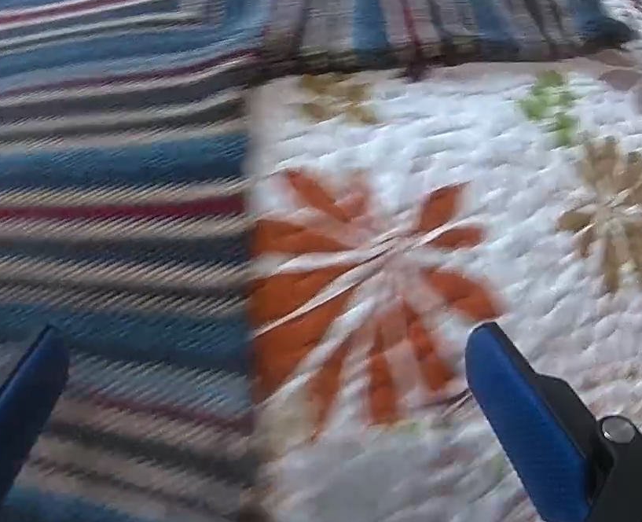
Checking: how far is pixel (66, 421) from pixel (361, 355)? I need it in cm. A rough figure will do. About 15 centimeters.
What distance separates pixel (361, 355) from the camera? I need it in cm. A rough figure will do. About 25 centimeters.
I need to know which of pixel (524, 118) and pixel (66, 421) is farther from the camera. Pixel (524, 118).
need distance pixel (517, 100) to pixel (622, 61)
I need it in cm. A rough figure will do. About 17 centimeters.
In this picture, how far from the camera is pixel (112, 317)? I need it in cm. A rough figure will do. About 23 centimeters.
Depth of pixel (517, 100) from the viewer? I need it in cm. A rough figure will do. About 33 centimeters.
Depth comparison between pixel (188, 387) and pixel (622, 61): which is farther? Pixel (622, 61).
